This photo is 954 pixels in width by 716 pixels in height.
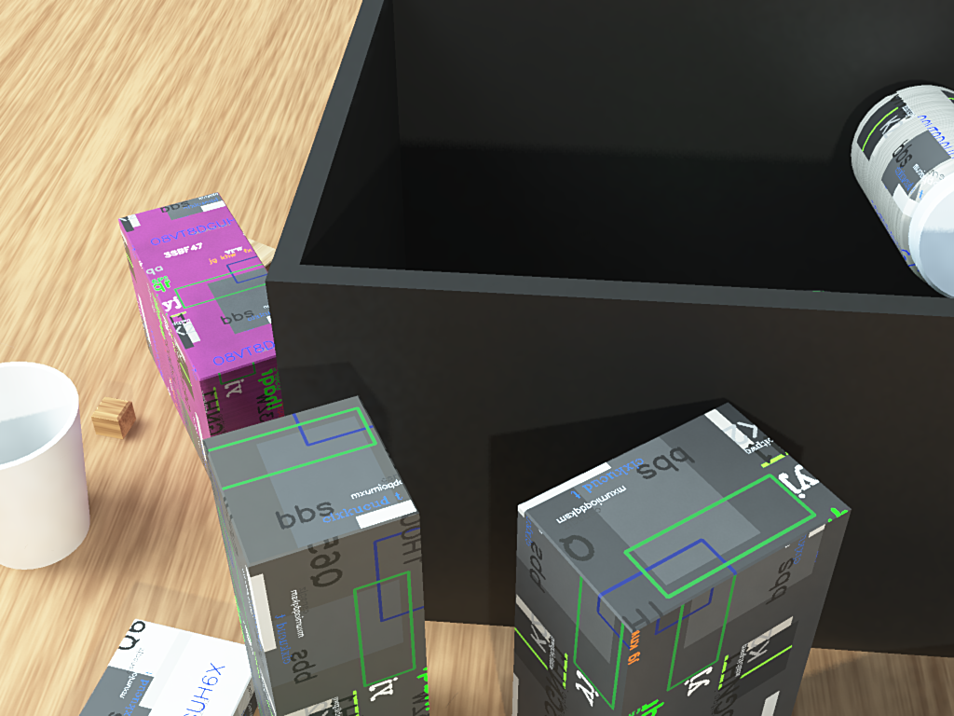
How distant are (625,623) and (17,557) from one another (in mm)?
375

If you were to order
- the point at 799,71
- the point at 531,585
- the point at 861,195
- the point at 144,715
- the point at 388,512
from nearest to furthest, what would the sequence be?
the point at 388,512 → the point at 531,585 → the point at 144,715 → the point at 799,71 → the point at 861,195

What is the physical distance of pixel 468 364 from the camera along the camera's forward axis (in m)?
0.530

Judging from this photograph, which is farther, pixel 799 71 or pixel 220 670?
pixel 799 71

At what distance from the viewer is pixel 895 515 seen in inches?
22.37

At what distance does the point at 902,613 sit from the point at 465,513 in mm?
221

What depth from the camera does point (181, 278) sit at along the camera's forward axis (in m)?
0.700

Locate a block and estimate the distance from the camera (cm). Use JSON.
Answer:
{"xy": [114, 418], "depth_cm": 74.0}

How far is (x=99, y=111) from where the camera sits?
3.408 ft

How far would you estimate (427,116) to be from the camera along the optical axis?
2.570ft

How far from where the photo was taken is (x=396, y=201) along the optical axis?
0.797 meters

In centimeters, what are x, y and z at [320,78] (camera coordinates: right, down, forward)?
(-13.5, -24.1, 107.9)

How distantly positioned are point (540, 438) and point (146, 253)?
0.946 ft

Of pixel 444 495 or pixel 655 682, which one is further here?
pixel 444 495

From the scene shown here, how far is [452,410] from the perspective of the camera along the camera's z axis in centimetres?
54.9

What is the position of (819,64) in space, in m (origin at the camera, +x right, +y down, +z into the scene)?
(0.202, -0.173, 0.737)

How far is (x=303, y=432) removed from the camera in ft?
1.571

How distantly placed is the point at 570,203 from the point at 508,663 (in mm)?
318
